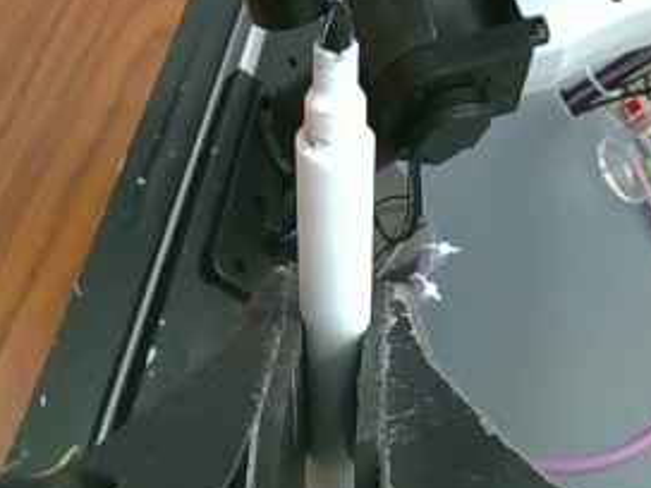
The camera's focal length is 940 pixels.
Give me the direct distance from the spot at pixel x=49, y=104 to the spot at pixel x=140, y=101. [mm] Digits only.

49

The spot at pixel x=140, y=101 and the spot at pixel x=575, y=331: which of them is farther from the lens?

spot at pixel x=575, y=331

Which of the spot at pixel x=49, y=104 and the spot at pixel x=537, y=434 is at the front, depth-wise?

spot at pixel x=49, y=104

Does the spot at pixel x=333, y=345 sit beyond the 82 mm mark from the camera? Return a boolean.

true

